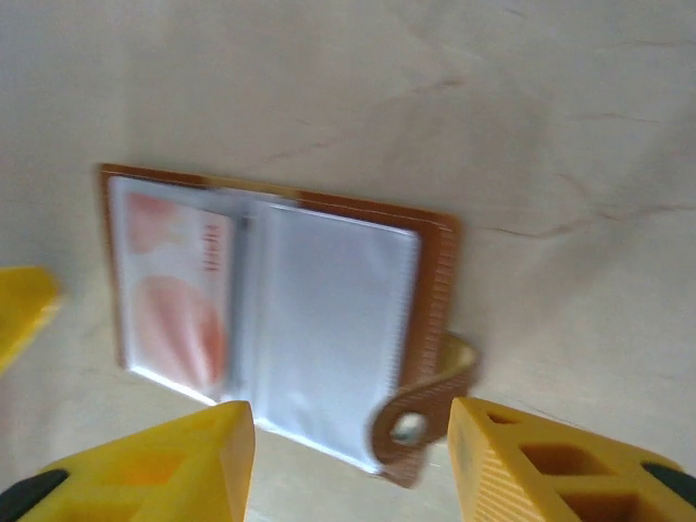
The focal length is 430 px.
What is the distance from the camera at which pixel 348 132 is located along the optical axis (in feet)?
0.471

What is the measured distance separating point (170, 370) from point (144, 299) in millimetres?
35

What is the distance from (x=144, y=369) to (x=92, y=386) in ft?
0.220

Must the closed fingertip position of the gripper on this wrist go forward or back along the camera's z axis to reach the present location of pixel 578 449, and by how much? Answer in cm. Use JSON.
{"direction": "back", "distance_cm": 2.4}

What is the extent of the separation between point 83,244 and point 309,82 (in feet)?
0.494

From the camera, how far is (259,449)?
0.199m

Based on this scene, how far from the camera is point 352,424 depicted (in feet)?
0.525

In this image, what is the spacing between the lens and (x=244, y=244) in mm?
161

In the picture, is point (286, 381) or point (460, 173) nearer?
point (460, 173)

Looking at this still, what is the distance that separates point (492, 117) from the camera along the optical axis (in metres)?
0.124

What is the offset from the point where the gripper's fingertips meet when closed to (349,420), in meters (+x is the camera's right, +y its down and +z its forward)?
(0.001, 0.024, 0.067)

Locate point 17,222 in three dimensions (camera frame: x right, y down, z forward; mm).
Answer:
(-182, -23, 237)

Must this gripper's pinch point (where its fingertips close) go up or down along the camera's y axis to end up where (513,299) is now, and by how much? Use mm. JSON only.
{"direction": "up", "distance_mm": 23}

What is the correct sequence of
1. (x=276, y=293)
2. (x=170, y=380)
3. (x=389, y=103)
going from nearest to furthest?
1. (x=389, y=103)
2. (x=276, y=293)
3. (x=170, y=380)

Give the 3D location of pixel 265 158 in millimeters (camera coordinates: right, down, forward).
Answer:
(-29, -39, 159)

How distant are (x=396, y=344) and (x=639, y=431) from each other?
3.03 inches

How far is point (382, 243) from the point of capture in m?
0.139

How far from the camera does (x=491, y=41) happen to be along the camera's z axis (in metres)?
0.120

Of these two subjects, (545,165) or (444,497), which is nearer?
(545,165)

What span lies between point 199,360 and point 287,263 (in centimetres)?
6.7

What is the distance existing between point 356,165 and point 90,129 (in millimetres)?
134

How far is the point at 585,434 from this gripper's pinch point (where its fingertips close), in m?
0.045

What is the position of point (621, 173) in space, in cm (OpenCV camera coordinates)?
(7.5, -2.4, 11.4)

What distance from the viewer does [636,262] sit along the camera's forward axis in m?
0.117

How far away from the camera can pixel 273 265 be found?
6.21 inches

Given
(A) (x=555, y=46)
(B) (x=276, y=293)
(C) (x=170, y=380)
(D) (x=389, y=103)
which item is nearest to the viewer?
(A) (x=555, y=46)
